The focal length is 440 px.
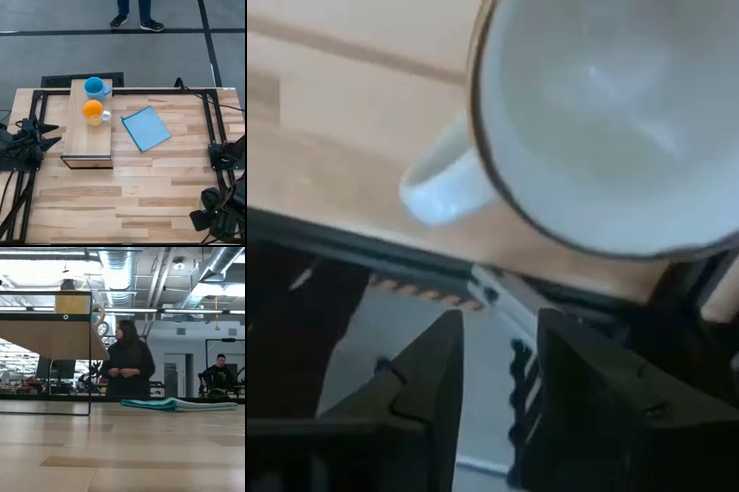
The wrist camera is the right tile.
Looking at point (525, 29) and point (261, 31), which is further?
point (261, 31)

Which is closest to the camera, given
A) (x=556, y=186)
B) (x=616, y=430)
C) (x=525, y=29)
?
(x=616, y=430)

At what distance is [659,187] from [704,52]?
0.031 m

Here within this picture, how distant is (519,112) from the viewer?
10.2 centimetres

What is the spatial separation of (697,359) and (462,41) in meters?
0.198

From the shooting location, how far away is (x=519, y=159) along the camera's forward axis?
10.8 cm

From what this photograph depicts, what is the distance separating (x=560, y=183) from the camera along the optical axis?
0.113 meters

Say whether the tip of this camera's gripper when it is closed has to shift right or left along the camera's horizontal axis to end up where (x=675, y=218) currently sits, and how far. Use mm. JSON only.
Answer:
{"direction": "right", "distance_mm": 45}

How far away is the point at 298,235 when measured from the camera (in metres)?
0.264

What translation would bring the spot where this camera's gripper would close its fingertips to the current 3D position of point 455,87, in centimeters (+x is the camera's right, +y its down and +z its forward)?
(-2.0, -9.7, 10.8)

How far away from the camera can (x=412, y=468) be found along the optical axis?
0.153ft

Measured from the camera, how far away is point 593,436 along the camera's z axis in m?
0.076

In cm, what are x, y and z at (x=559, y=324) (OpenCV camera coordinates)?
(1.4, 1.7, 9.6)

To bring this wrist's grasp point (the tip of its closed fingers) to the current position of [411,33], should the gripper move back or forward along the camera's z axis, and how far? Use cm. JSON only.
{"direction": "forward", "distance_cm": 9.5}

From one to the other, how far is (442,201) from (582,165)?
0.139ft

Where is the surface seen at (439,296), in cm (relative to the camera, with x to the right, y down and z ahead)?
(-3.5, 3.3, 28.2)

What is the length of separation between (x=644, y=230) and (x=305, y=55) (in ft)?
0.597

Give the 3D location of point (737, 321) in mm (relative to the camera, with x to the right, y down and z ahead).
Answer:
(143, 45, 272)

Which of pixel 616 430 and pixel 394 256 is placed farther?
pixel 394 256

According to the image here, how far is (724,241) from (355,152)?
0.605 feet

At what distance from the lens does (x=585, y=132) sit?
0.350 ft

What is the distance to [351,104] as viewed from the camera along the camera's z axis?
22.2 centimetres

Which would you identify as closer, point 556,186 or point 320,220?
point 556,186

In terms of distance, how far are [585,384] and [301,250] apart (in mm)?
235

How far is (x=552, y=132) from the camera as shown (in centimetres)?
10.6

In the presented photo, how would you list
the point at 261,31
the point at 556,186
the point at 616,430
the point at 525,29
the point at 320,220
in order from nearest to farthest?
the point at 616,430 → the point at 525,29 → the point at 556,186 → the point at 261,31 → the point at 320,220

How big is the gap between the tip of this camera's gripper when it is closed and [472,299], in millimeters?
171
